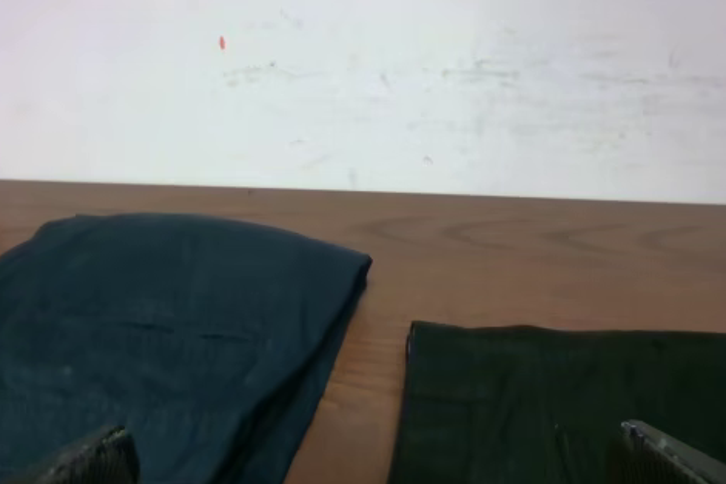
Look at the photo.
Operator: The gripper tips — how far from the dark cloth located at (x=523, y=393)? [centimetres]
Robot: approx. 24.6 cm
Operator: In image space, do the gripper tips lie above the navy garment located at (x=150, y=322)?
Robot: no
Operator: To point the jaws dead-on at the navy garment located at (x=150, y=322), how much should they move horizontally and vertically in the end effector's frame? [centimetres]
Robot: 14.3 cm left and 9.6 cm down
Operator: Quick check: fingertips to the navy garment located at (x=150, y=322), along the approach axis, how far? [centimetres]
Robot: approx. 19.9 cm
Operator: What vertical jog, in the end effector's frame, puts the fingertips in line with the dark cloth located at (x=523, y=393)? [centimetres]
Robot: 13.7 cm down
